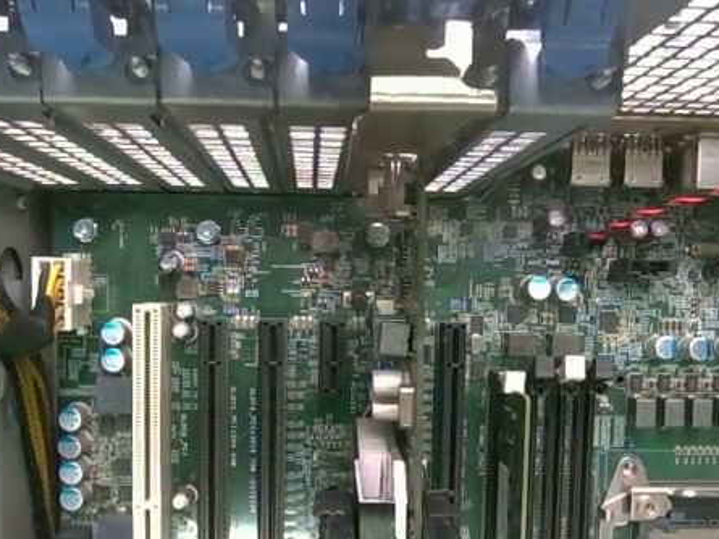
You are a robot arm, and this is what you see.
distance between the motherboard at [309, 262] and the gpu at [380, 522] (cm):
10.8
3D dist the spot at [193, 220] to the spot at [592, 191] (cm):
13.8
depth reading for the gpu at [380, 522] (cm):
13.0
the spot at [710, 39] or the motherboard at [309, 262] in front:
spot at [710, 39]
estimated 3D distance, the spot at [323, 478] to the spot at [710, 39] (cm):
16.8
